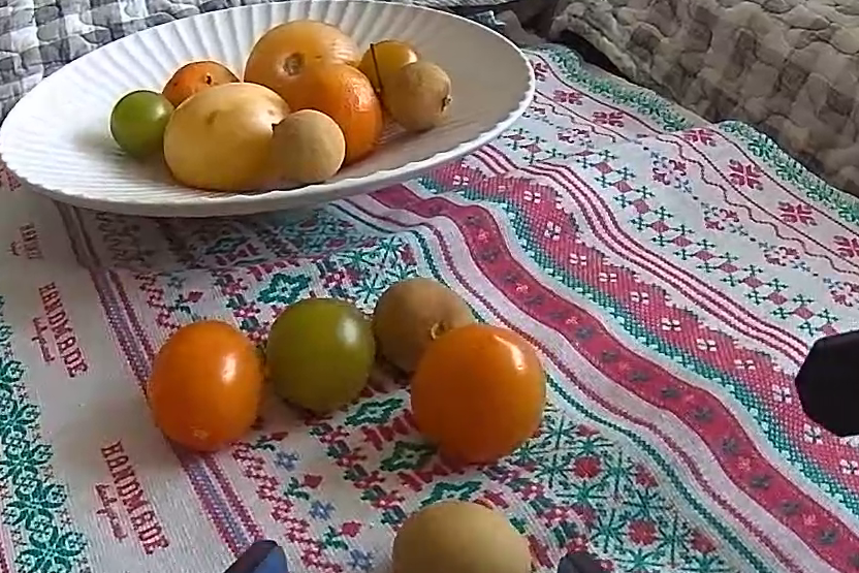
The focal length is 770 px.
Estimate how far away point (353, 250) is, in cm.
24.0
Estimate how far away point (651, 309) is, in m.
0.237
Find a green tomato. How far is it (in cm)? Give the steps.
Pixel: (320, 347)
Edges: (321, 298), (321, 413)
Size in pixels = 413 − 298 = 115 px
Physical size ≈ 3.0 cm
Distance = focal length × physical size / size in pixels = 770 × 3.0 / 115 = 20.1 cm
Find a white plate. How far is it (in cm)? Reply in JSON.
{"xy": [57, 142], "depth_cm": 26.8}
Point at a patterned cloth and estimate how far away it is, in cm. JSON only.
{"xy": [670, 263], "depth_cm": 25.6}
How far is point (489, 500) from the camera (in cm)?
18.0
